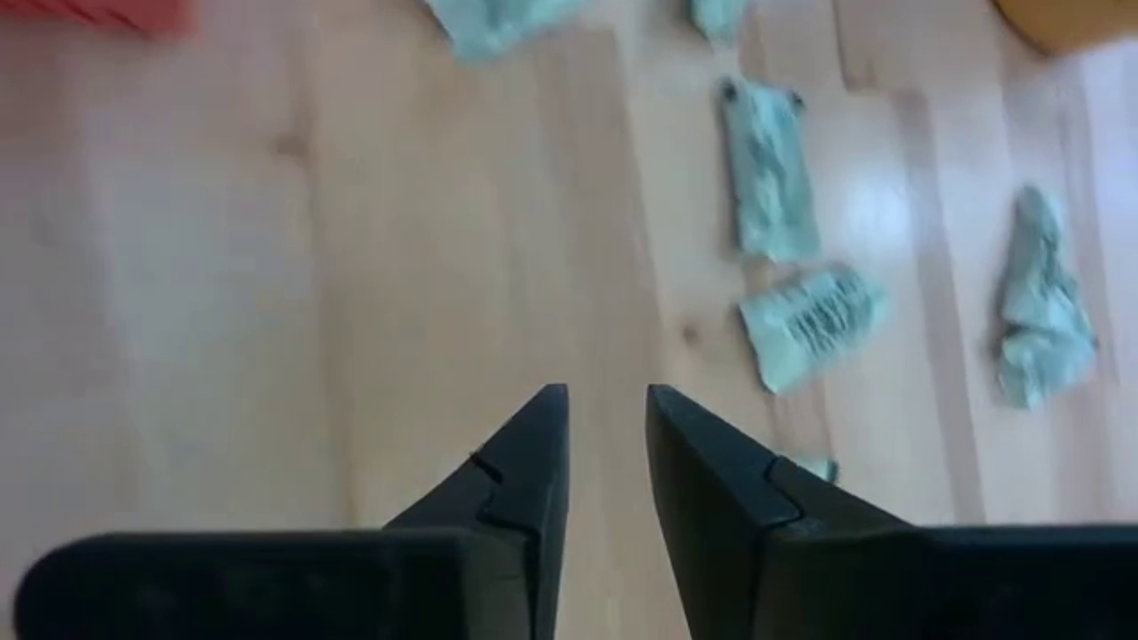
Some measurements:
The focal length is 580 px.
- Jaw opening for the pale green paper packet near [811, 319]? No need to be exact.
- 3 cm.
